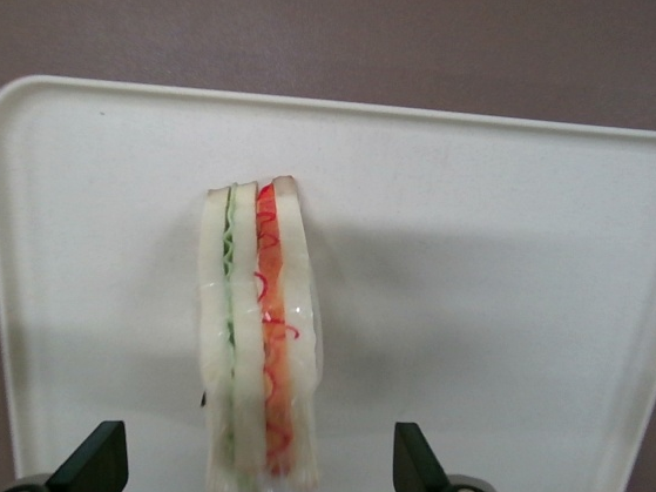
**Question:** I'm trying to aim at the tray at <482, 290> — tell me the sideways and up/down shift.
a. left 117mm, up 32mm
b. left 117mm, down 32mm
c. right 117mm, up 32mm
d. right 117mm, down 32mm
**Answer:** c. right 117mm, up 32mm

**Question:** I'm trying to aim at the sandwich at <261, 349> — tell me the sideways and up/down shift.
a. left 2mm, down 23mm
b. left 2mm, up 23mm
**Answer:** b. left 2mm, up 23mm

**Question:** how far ahead of the gripper tips is the sandwich at <261, 349> along its axis
[millimeters]
**Answer:** 23mm

**Question:** The tray at <482, 290>: how far in front of the fingers, along the direction the hand points?
a. 305mm
b. 57mm
c. 99mm
d. 174mm
**Answer:** c. 99mm

